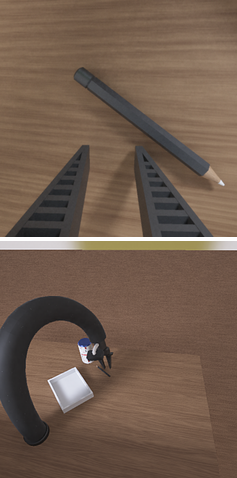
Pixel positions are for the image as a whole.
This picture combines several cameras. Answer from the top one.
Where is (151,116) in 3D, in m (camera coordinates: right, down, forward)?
(0.018, -0.001, 0.132)

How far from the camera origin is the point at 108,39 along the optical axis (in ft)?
0.419

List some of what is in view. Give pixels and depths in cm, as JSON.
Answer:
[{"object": "pencil", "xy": [145, 125], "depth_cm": 12.5}]

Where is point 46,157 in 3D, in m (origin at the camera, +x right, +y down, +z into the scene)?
(-0.047, 0.025, 0.150)

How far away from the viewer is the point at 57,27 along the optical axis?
0.132 m

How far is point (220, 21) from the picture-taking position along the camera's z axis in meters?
0.116

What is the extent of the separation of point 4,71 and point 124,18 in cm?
8.1

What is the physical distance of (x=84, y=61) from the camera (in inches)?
5.22

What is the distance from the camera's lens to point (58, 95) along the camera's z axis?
13.9cm

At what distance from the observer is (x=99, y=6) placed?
12.5 cm

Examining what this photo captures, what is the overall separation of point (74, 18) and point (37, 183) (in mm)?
108

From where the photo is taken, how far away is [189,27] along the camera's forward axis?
4.69 inches

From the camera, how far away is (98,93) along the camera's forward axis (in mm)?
126

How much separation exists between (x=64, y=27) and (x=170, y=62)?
0.206 ft

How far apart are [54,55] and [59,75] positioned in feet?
0.038
